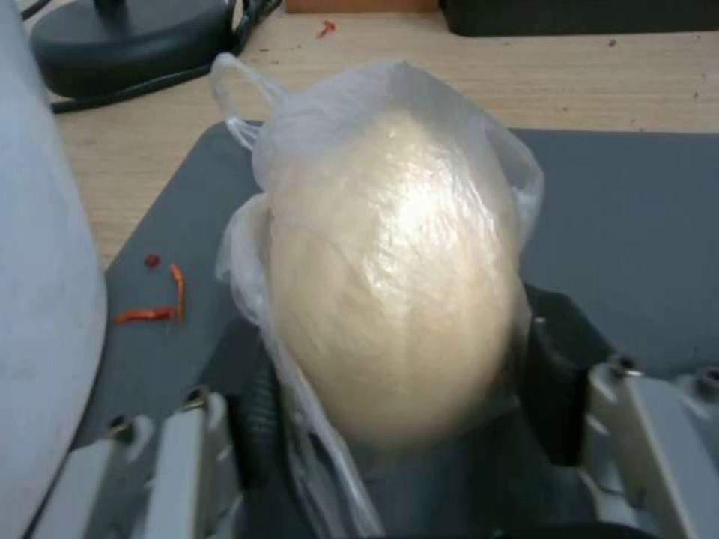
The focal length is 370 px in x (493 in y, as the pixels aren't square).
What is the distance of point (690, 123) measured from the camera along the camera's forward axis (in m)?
0.234

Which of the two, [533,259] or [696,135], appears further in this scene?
[696,135]

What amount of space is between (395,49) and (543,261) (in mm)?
225

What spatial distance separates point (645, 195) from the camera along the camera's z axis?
18.7 cm

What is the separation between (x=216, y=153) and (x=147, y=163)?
0.046 meters

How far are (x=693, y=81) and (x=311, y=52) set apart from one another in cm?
30.1

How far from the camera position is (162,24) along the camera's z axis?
30.3 centimetres

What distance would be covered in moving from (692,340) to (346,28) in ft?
1.081

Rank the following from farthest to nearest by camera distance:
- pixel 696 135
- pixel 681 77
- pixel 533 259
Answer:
pixel 681 77 → pixel 696 135 → pixel 533 259

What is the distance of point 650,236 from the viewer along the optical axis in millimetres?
169

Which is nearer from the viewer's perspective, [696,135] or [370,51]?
[696,135]

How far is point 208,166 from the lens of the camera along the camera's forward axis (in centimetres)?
21.9

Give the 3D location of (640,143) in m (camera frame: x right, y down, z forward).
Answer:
(0.170, -0.060, 0.217)

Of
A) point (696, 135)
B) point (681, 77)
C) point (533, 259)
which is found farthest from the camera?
point (681, 77)

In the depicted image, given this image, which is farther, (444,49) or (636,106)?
(444,49)

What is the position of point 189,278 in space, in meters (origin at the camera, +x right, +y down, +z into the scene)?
(-0.077, 0.001, 0.165)

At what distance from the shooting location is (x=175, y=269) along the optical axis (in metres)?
0.167

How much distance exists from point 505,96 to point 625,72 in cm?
10.5

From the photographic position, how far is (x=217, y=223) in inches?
7.37

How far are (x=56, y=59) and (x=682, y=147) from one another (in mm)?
431

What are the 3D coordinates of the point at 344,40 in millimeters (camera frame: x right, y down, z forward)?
(-13, -165, 340)

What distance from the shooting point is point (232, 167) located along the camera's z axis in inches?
8.58

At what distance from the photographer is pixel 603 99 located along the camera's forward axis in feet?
0.845
